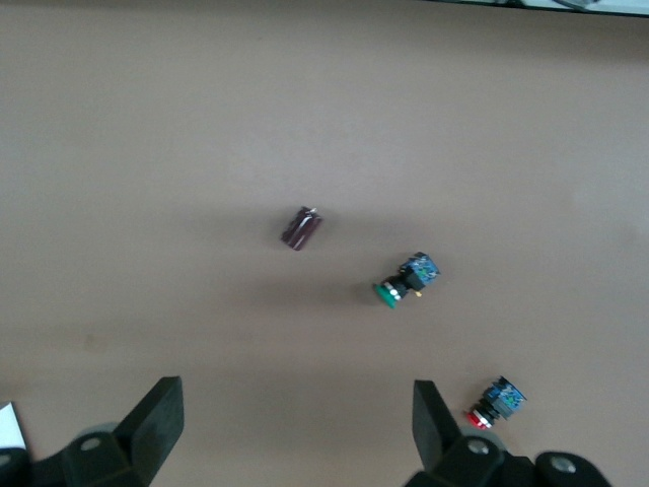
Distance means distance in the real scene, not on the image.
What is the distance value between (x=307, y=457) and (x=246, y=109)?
1.589 feet

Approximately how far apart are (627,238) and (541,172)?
15.5 cm

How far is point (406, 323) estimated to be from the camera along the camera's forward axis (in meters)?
0.534

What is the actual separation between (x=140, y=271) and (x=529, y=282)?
1.710 feet

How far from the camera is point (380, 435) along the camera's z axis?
1.834 feet

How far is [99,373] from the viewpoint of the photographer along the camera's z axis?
53.1 centimetres

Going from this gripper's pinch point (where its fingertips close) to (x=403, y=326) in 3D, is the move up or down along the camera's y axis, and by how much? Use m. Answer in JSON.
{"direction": "down", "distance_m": 0.051}

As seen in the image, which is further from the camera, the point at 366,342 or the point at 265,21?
the point at 366,342

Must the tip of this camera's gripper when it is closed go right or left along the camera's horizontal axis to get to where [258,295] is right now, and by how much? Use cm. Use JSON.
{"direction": "left", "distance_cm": 8.1}

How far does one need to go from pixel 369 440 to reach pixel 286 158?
0.410 meters

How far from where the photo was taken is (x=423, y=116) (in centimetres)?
49.4

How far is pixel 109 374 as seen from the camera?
532 millimetres

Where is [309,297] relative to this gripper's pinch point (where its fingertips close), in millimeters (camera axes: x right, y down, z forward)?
(-12, 10, 361)

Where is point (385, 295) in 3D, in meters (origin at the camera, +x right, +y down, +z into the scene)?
(0.075, 0.065, 0.502)

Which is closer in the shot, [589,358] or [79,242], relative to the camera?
[79,242]

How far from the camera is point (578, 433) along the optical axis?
1.867ft

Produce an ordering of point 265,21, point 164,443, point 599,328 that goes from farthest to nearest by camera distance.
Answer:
point 599,328 > point 265,21 > point 164,443

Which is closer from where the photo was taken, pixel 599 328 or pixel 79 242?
pixel 79 242

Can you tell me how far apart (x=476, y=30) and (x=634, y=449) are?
2.083ft

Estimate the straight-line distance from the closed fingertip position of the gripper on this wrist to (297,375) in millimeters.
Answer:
397

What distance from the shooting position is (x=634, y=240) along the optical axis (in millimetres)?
528

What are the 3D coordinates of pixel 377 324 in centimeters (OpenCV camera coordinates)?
(6.9, 10.7, 53.3)

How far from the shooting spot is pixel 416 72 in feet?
1.592

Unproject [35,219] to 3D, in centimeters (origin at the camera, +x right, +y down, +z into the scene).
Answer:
(-37.3, -3.3, 49.7)

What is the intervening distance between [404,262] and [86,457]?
17.84 inches

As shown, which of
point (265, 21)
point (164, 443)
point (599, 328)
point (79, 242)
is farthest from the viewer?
point (599, 328)

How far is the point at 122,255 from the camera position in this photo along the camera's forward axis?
0.508 m
